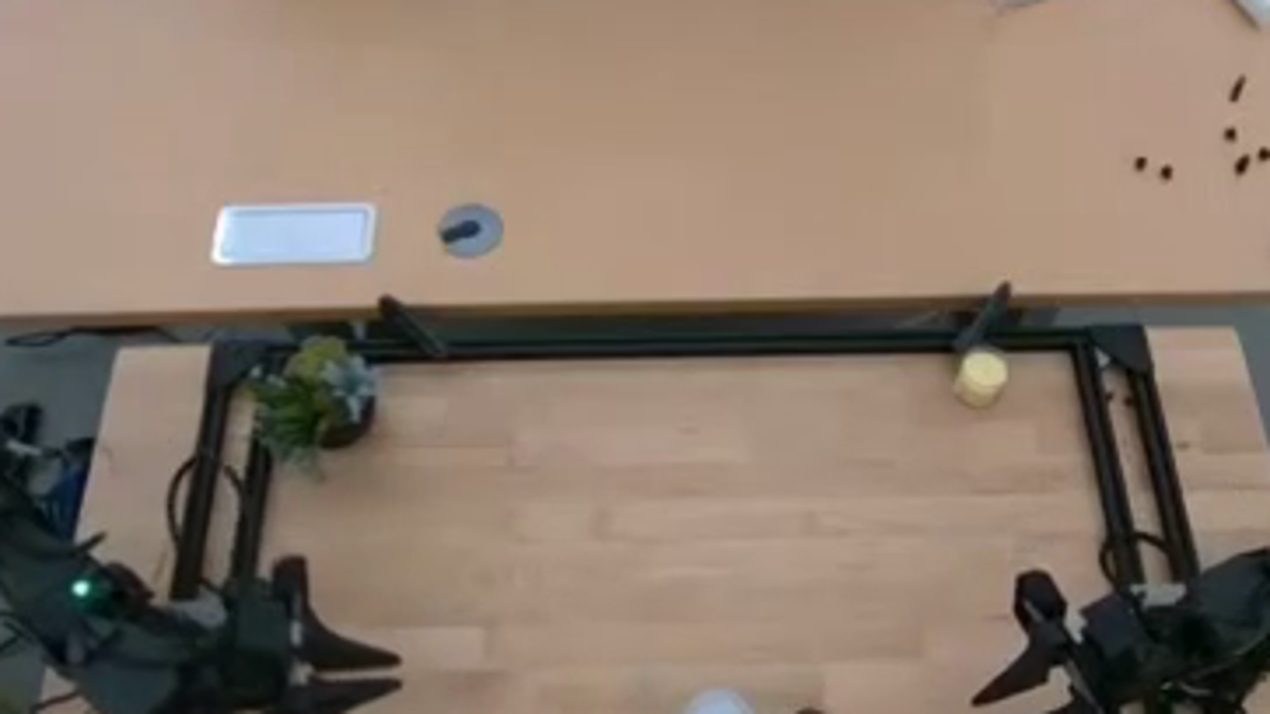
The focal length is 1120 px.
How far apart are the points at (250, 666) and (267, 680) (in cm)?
2.8
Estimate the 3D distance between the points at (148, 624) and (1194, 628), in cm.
81.3
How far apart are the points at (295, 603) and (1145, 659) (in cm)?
64.3
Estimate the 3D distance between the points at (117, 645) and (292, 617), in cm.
15.7
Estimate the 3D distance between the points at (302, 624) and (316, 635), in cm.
2.3
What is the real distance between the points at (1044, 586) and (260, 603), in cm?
59.6
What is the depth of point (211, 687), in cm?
81.2
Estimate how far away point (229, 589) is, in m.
0.81
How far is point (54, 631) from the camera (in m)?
0.80
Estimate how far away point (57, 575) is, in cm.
81.4
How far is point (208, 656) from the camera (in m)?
0.82
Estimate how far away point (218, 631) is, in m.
0.83
